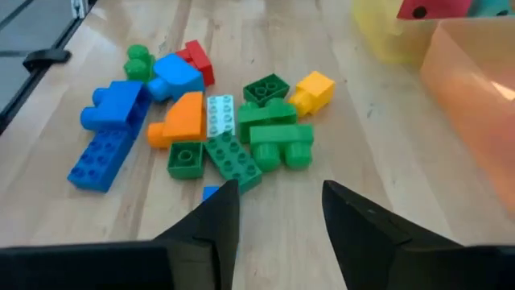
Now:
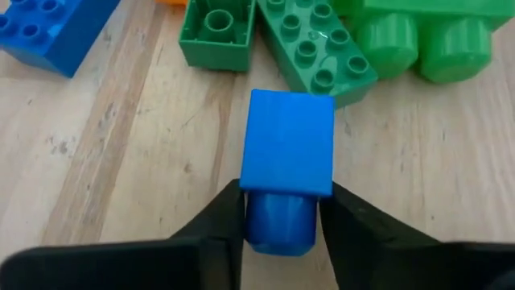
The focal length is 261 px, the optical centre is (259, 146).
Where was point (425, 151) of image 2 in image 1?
[294, 203]
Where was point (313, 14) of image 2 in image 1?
[230, 147]
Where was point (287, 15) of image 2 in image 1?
[217, 149]
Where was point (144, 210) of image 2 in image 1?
hidden
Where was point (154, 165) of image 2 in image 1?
[156, 232]
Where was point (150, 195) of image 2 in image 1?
hidden
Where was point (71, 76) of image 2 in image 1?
[106, 191]
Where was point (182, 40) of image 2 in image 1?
[168, 168]
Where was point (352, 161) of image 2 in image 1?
[259, 214]
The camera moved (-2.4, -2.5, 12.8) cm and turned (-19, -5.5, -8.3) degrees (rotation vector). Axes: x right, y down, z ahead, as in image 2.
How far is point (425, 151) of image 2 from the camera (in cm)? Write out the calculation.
In image 1: (294, 203)
Lens distortion: small
With the camera's turn undone = (294, 203) rotated by (19, 5.5, 8.3) degrees = (317, 122)
Parallax in x = 317 − 425 = -108 px
Pixels from centre = 317 − 259 = 58 px
Depth = (focal length × move right − pixels from centre × move ahead) ÷ parallax = (261 × (-2.4) − 58 × 12.8) ÷ (-108) = (-626.4 − 742.4) ÷ (-108) = -1368.8 ÷ (-108) = 12.7 cm
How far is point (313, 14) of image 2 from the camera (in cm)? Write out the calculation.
In image 1: (230, 147)
Lens distortion: small
With the camera's turn undone = (230, 147) rotated by (19, 5.5, 8.3) degrees = (261, 55)
Parallax in x = 261 − 313 = -52 px
Pixels from centre = 261 − 259 = 2 px
Depth = (focal length × move right − pixels from centre × move ahead) ÷ parallax = (261 × (-2.4) − 2 × 12.8) ÷ (-52) = (-626.4 − 25.6) ÷ (-52) = -652 ÷ (-52) = 12.5 cm
